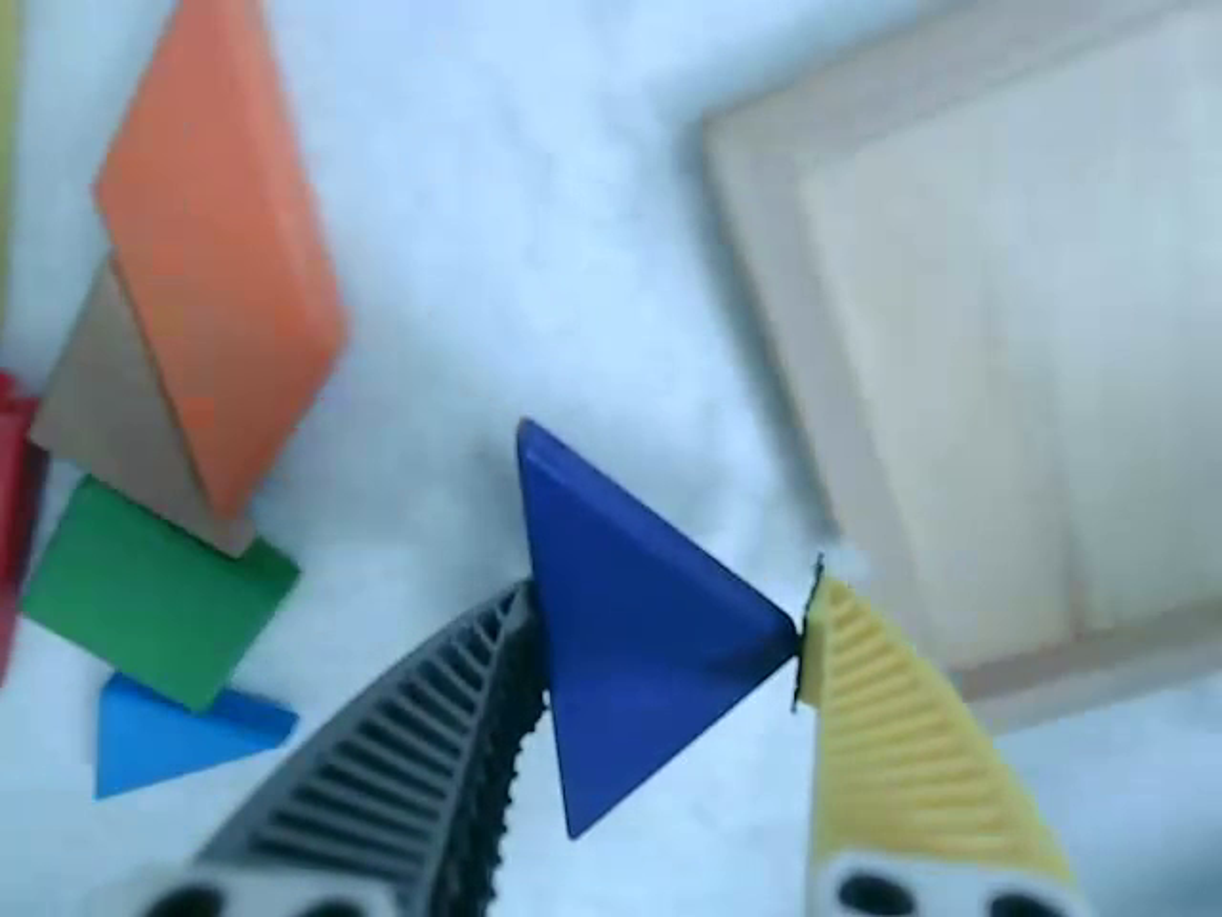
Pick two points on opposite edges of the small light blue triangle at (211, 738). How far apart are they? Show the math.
Actual size ≈ 3.6 cm
Edges: (99, 735), (284, 741)
Size in pixels = √((284 - 99)² + (741 - 735)²) = 185 px
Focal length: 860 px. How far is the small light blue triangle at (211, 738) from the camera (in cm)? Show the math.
Depth = focal length × actual size / size in pixels = 860 × 3.6 / 185 = 16.7 cm
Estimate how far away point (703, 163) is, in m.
0.119
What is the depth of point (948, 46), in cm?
10.9
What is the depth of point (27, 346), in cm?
13.3
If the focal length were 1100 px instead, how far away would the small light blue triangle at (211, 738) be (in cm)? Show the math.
Depth = focal length × actual size / size in pixels = 1100 × 3.6 / 185 = 21.4 cm
